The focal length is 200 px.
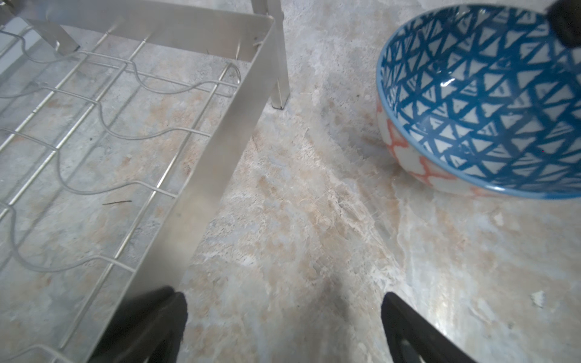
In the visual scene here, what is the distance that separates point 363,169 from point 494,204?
86 millimetres

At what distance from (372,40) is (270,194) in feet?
0.583

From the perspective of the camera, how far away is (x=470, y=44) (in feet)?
0.443

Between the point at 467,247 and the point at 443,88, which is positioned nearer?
the point at 467,247

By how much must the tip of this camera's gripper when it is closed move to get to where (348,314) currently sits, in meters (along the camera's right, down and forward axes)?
(0.038, 0.020, 0.026)

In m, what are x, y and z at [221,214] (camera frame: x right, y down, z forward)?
(-0.047, 0.020, 0.149)

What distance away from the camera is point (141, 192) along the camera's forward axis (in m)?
0.162

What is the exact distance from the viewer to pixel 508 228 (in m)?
0.129

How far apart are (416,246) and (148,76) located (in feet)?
0.914

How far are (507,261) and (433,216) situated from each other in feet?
0.145

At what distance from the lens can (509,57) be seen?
5.12 inches

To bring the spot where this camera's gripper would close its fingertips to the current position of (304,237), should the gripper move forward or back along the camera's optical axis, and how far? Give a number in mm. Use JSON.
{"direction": "forward", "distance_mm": 44}

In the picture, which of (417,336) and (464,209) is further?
(464,209)

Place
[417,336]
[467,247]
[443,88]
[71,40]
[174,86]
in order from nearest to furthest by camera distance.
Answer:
1. [417,336]
2. [467,247]
3. [443,88]
4. [174,86]
5. [71,40]

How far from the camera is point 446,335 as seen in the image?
11.2cm

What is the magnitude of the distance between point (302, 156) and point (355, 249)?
74 millimetres

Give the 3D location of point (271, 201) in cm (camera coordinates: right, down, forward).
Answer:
(-1.1, 1.1, 15.0)

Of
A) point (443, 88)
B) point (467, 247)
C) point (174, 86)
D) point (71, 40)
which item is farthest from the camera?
point (71, 40)

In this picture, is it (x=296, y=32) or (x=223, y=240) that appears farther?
(x=296, y=32)

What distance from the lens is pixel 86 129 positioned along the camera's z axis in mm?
192

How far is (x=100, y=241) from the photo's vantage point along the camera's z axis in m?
0.150

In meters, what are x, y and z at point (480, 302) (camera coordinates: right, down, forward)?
(0.111, 0.063, 0.116)

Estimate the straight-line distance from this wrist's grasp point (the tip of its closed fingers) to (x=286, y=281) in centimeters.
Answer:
3.6

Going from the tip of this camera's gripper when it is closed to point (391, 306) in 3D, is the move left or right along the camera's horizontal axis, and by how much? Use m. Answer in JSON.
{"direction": "right", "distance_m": 0.046}

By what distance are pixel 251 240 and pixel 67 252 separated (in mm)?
139

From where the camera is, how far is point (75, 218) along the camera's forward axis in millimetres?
159

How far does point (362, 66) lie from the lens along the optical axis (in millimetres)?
190
